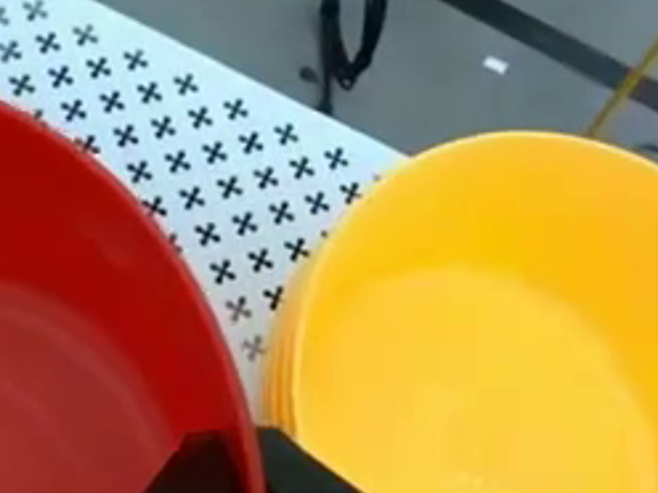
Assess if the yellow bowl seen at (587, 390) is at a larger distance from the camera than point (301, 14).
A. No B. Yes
A
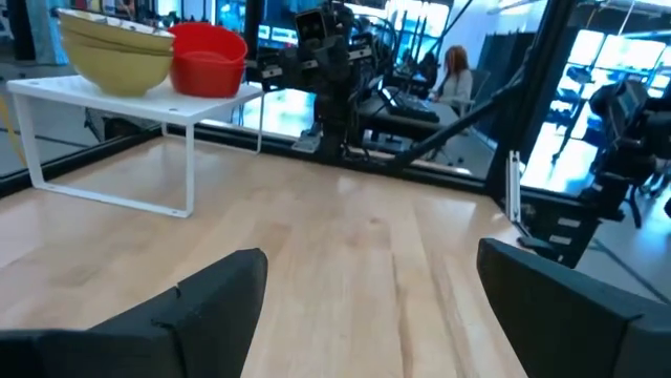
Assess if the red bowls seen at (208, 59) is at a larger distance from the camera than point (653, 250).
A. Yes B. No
B
